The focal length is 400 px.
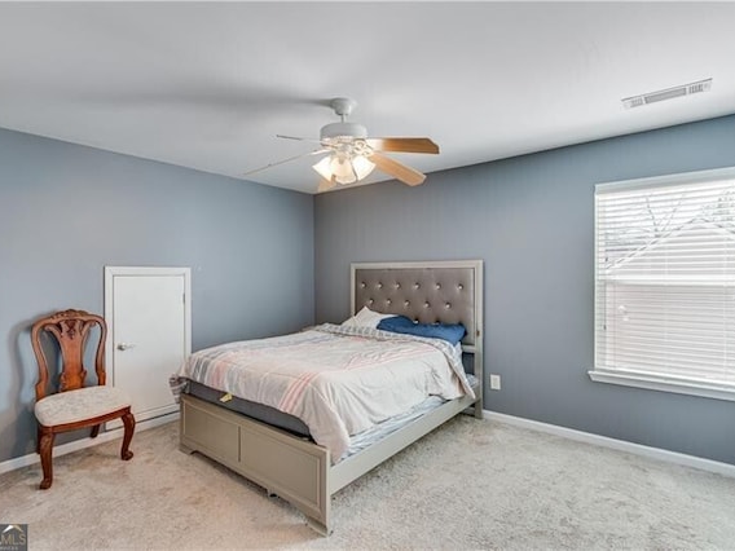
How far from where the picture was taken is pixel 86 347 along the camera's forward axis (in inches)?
121

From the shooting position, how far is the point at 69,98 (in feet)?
7.51

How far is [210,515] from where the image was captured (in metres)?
2.21

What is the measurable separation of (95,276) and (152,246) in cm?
52

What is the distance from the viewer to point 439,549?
1.96m

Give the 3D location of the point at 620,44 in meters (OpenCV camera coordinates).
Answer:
(1.15, -1.05, 1.84)

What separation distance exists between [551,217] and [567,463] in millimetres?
1902

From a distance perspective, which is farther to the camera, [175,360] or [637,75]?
[175,360]

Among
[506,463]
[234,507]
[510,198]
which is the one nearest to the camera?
[234,507]

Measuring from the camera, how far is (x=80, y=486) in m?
2.50

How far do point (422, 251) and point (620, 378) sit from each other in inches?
79.6

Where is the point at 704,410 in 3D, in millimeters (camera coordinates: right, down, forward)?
(2292, 920, 2756)

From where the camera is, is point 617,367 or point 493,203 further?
point 493,203

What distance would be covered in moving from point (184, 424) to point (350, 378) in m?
1.53

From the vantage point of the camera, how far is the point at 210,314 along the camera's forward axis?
3.97 metres

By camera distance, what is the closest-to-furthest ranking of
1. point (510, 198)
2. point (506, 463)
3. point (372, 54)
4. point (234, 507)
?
point (372, 54) → point (234, 507) → point (506, 463) → point (510, 198)

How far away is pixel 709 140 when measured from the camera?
8.97 ft

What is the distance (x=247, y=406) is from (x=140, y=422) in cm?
156

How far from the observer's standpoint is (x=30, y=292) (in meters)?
2.83

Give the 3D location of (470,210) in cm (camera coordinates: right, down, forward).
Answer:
(99, -63, 386)

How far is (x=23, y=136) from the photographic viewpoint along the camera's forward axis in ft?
9.20

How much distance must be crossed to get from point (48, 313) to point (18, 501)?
1240 millimetres

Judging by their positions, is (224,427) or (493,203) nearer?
(224,427)
